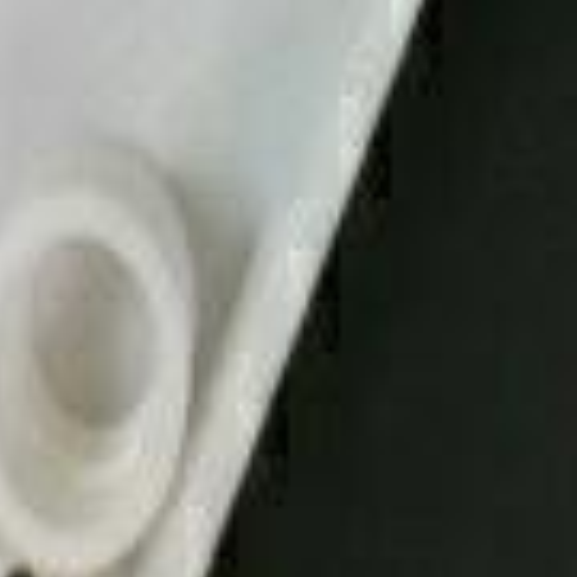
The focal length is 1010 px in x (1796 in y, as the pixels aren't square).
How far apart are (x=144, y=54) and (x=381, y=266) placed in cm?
4.7

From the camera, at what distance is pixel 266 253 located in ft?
0.55

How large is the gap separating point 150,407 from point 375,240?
0.04 m

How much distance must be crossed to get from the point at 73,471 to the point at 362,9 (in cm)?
6.5

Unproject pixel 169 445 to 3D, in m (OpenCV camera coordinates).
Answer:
(-0.019, 0.014, 0.166)

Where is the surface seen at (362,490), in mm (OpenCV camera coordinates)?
(14, 21, 190)

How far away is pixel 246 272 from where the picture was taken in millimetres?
180

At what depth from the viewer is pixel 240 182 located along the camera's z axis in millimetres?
177

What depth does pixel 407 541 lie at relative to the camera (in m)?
0.19

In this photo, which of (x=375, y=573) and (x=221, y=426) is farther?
(x=375, y=573)

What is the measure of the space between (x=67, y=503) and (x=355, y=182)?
0.06 m

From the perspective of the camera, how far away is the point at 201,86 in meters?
0.17

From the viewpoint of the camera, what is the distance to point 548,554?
194 mm

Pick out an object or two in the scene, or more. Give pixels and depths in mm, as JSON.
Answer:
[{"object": "round socket", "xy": [80, 349], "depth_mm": 180}]

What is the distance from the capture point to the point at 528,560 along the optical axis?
193 millimetres

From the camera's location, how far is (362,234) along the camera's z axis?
183mm
